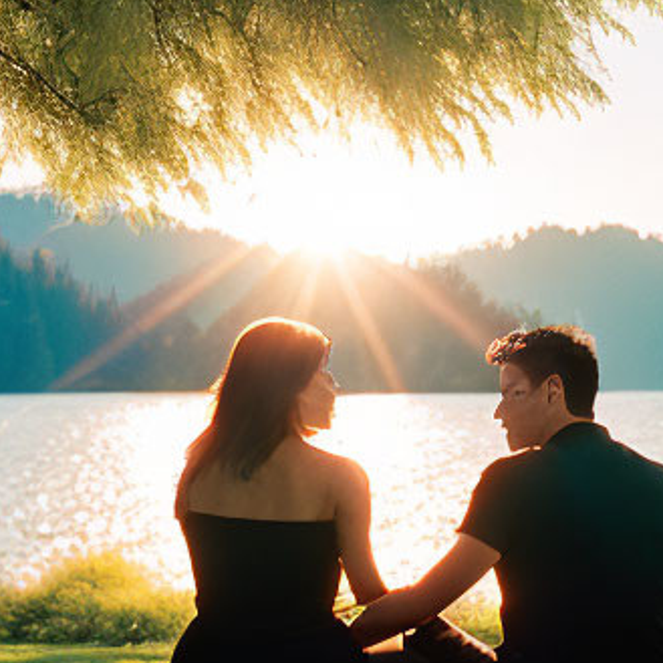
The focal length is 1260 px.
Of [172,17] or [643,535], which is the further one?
[172,17]

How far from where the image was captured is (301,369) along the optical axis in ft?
14.0

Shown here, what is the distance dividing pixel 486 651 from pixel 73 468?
47283 mm

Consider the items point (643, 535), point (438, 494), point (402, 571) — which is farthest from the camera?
point (438, 494)

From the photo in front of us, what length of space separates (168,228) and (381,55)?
299 centimetres

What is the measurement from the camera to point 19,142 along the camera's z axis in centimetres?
765

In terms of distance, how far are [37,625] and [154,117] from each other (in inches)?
283

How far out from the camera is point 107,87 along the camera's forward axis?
21.8 feet

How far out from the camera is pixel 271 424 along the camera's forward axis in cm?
426

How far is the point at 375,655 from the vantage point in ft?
14.8

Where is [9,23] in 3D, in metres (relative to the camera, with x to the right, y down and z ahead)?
(-1.72, -1.67, 7.13)

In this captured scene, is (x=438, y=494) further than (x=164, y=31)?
Yes

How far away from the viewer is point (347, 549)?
435 cm

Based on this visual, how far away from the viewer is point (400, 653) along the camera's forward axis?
4.54 m

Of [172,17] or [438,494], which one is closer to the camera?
[172,17]

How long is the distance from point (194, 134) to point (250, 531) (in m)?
3.32

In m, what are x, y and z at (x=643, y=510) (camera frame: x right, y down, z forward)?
(1.06, 0.61, 4.18)

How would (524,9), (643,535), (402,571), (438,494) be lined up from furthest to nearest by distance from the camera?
(438,494) > (402,571) > (524,9) > (643,535)

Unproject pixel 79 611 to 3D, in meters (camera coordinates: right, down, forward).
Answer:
(-2.45, 2.77, 12.77)

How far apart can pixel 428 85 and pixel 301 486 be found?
2.27 meters

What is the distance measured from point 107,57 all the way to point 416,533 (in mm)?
20891

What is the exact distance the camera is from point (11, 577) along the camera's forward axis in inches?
701

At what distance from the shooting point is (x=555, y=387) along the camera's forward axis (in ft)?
14.1
